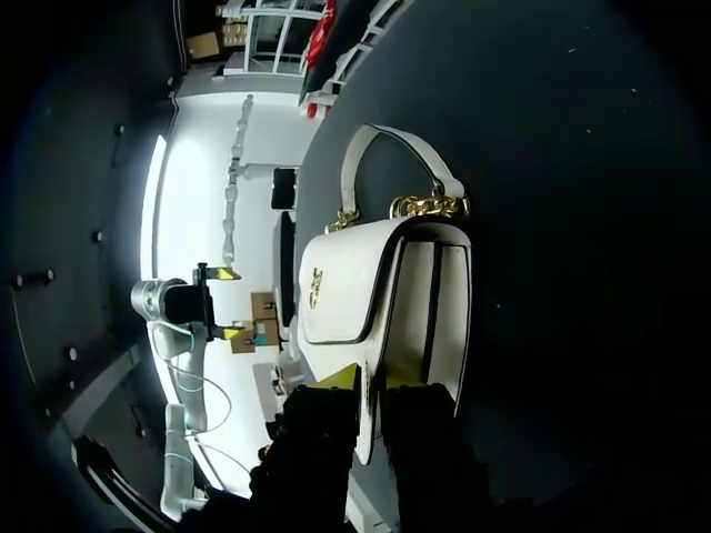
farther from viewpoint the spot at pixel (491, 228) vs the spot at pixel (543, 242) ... spot at pixel (491, 228)
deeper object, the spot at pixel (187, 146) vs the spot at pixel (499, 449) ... spot at pixel (187, 146)
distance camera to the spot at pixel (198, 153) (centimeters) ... 214
